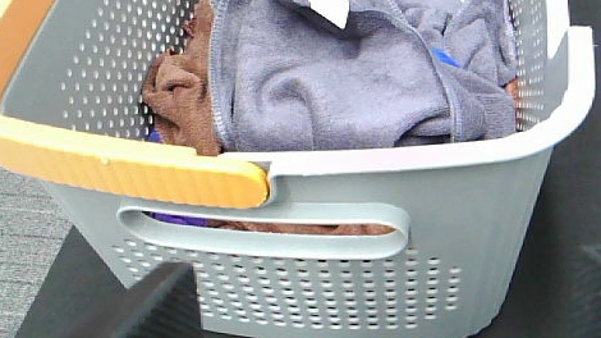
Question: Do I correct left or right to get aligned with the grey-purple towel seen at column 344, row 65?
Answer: left

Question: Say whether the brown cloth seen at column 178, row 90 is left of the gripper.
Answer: yep

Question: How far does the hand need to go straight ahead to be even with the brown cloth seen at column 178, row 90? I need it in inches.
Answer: 11.5 inches

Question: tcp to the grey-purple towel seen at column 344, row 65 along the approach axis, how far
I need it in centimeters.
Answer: 31.4 centimeters

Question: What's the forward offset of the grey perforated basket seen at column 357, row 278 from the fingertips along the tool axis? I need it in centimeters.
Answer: 15.2 centimeters

